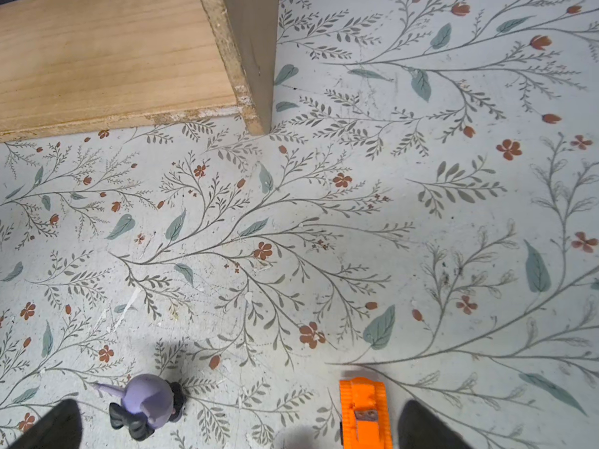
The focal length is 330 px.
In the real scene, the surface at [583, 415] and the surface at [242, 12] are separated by 320 mm, point to point.
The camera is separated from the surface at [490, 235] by 274 mm.
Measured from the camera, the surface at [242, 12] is 230 mm away.
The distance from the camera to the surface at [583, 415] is 230 mm.
